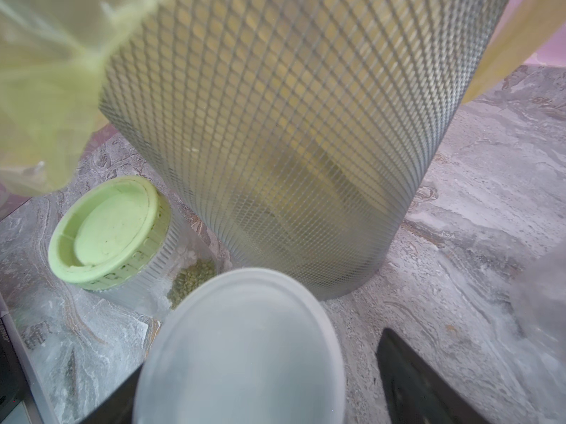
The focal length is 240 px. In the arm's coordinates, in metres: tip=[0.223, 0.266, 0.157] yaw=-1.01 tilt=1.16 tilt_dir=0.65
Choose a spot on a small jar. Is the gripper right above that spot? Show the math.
Small jar: pixel (126, 249)
Going straight down, the gripper lands at: (313, 385)
Error right in the image ≈ -0.102 m
Error up in the image ≈ 0.055 m
Image right, in the arm's axes = (cos(yaw), sin(yaw)) = (cos(-1.01), sin(-1.01)) = (0.532, -0.847)
Image up, in the arm's axes = (-sin(yaw), cos(yaw)) = (0.847, 0.532)
Move = error right × image right + error up × image up = -0.102 × (0.532, -0.847) + 0.055 × (0.847, 0.532) = (-0.008, 0.116) m
New position = tip + move = (0.223, 0.266) + (-0.008, 0.116) = (0.215, 0.382) m
Length of the move = √((-0.008)² + 0.116²) = 0.116 m
Lined up (within 0.02 m)? 0.116 ≥ 0.02, so no
